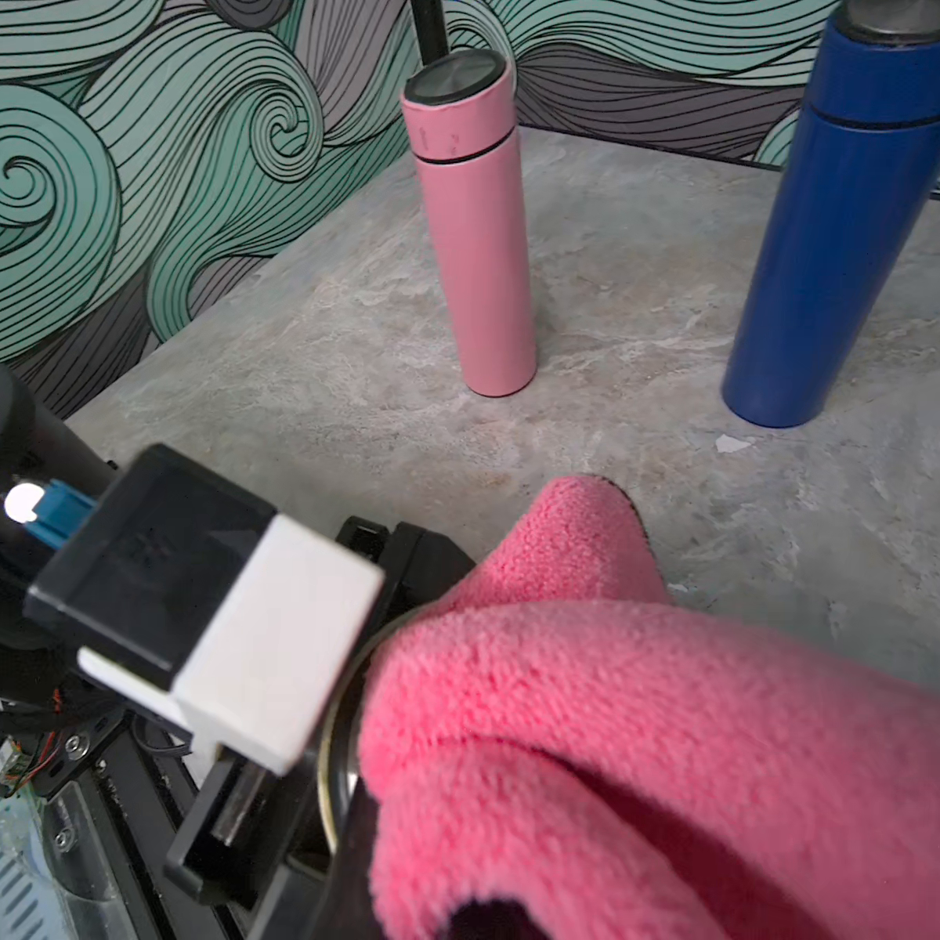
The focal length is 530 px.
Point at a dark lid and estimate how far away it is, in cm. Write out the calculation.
Position in the image: (467, 70)
Edge pixels: (408, 99), (501, 56)
Apparent span = √((501 - 408)² + (99 - 56)²) = 102 px
True span ≈ 5.5 cm
Depth = focal length × true span / apparent span = 530 × 5.5 / 102 = 28.6 cm
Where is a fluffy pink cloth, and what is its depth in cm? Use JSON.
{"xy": [629, 765], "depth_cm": 6.1}
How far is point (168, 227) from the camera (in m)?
0.645
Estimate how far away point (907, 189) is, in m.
0.245
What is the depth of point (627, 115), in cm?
64.2
